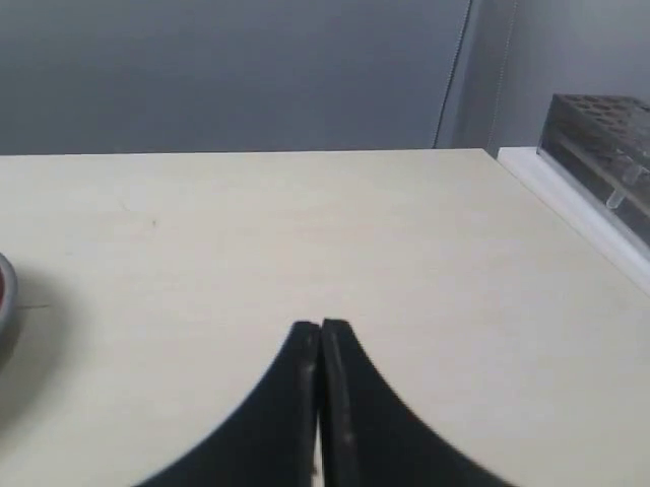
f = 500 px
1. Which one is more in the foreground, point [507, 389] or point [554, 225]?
Point [507, 389]
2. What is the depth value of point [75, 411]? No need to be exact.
About 320mm
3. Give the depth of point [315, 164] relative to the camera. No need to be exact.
About 645mm
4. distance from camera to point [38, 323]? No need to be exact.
About 384mm
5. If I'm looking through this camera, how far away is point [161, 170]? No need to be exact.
About 606mm
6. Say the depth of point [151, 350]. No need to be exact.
About 366mm
